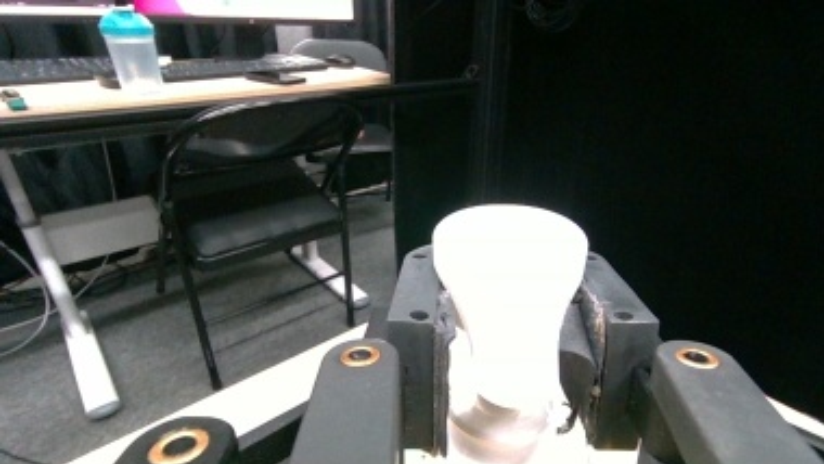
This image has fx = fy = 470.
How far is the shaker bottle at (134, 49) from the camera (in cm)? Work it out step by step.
Physical size ≈ 8.9 cm
Edges: (110, 58), (155, 42)
Apparent size = √((155 − 110)² + (58 − 42)²) = 48 px
Distance = focal length × physical size ÷ apparent size = 470 × 8.9 ÷ 48 = 87.1 cm
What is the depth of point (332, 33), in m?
2.087
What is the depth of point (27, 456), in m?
1.087
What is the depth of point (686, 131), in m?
1.101
